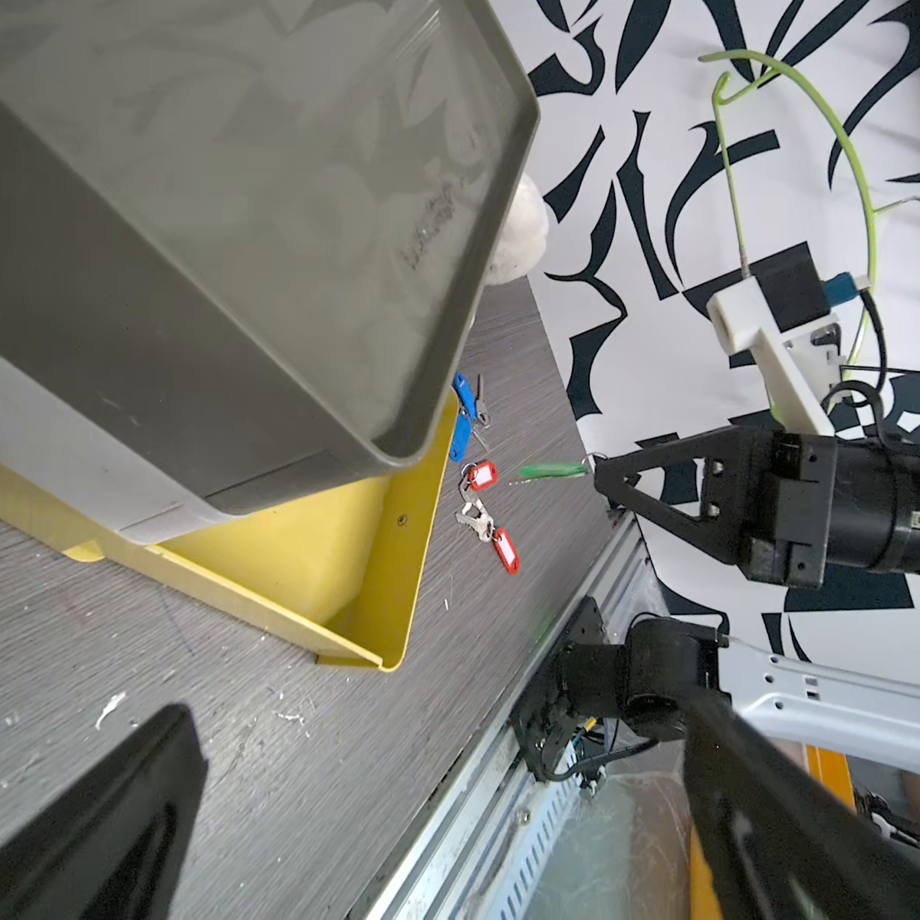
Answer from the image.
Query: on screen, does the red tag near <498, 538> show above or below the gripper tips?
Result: above
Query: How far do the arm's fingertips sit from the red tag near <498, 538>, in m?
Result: 0.415
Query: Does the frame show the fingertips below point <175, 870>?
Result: no
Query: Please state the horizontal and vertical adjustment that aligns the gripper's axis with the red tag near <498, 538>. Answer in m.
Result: right by 0.064 / down by 0.218
